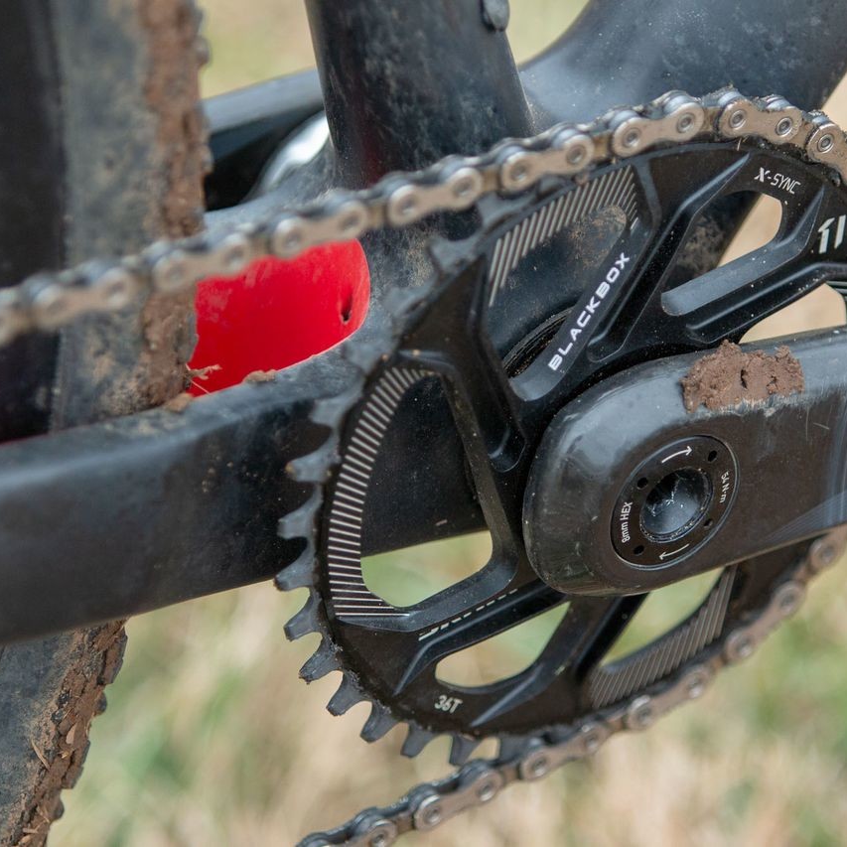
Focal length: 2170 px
[request] Length of the mud clump at pixel (741, 378)? (in meters) A rough figure will do. Leave out the unit.
[reply] 0.03
